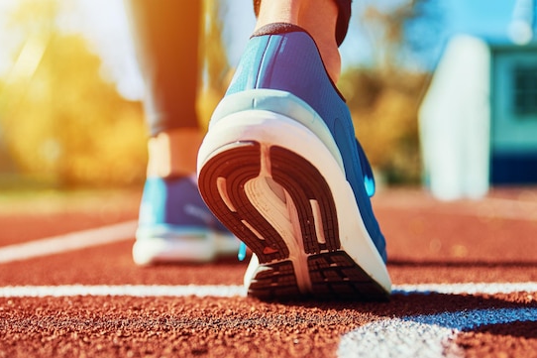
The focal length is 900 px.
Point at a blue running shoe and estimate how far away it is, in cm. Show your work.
Location: (293, 177)
Edge pixels: (254, 36), (327, 298)
Size in pixels = sqrt((327 - 254)**2 + (298 - 36)**2) = 272 px
Actual size ~ 19.0 cm
Distance from the camera = focal length * actual size / size in pixels = 900 * 19.0 / 272 = 62.9 cm
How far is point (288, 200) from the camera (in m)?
0.630
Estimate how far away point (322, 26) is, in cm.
66.8
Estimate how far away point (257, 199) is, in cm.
62.9
